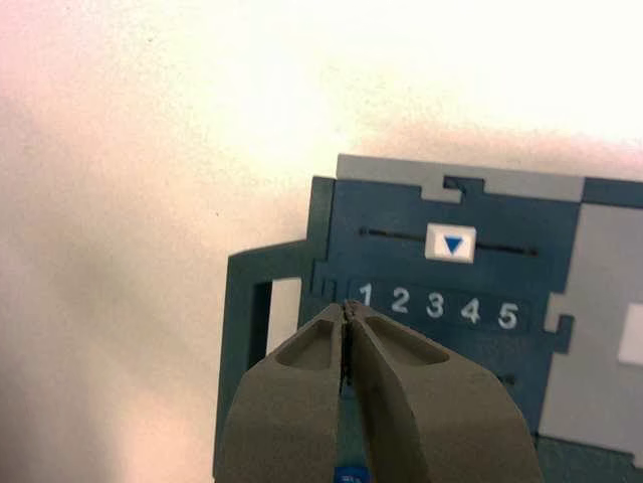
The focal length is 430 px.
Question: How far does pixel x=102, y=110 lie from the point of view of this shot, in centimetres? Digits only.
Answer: 30.5

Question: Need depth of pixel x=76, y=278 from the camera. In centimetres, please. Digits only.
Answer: 32.5

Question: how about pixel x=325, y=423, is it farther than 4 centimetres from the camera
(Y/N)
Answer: Y

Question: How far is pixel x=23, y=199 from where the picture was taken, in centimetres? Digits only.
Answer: 32.7

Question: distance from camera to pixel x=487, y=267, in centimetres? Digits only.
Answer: 18.0

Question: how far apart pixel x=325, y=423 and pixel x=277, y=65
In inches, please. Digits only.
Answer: 9.9

